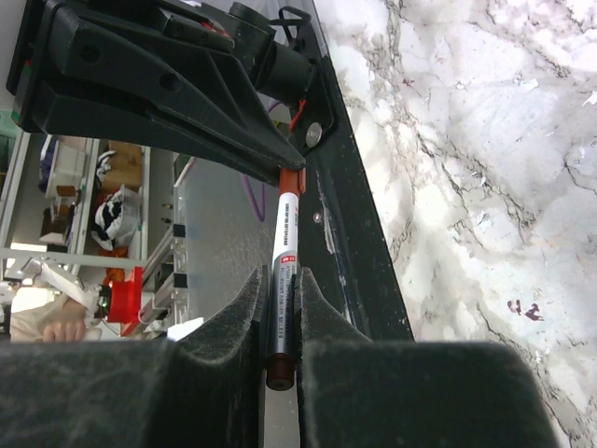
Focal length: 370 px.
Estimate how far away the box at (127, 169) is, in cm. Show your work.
Physical size ≈ 18.0 cm
Endpoints: (111, 167), (142, 172)
Size in the image = √((142 − 111)² + (172 − 167)²) = 31 px
Distance from the camera = focal length × physical size / size in the image = 370 × 18.0 / 31 = 214.8 cm
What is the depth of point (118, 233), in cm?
198.1
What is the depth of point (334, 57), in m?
0.43
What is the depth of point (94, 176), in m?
2.05
